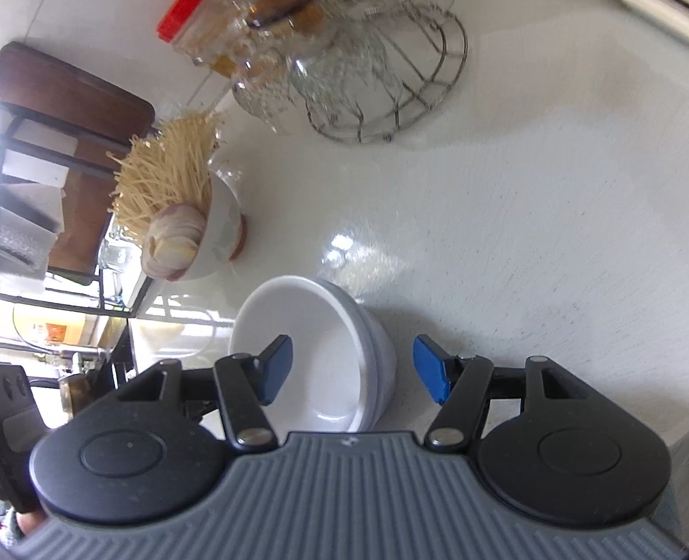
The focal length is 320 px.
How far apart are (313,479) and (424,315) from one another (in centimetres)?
16.4

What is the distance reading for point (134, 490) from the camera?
36mm

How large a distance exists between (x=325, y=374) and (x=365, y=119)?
0.196m

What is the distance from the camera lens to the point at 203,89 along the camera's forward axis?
386 mm

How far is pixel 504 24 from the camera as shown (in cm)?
17.8

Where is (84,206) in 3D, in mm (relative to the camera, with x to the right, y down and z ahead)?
(-396, -105, 368)

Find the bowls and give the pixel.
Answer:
[328,358]

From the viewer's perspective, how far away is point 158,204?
10.53 inches

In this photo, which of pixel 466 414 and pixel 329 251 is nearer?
pixel 466 414

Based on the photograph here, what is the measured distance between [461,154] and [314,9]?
13.2 centimetres

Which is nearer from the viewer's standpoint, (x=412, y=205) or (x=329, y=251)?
(x=412, y=205)

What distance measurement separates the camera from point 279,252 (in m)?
0.286

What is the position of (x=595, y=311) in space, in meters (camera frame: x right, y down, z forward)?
(0.136, 0.019, 0.138)

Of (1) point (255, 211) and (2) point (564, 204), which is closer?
(2) point (564, 204)

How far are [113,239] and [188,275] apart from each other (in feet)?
0.995

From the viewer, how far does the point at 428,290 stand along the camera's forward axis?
0.201 meters

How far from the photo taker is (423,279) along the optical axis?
204 mm

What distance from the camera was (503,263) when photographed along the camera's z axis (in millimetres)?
174
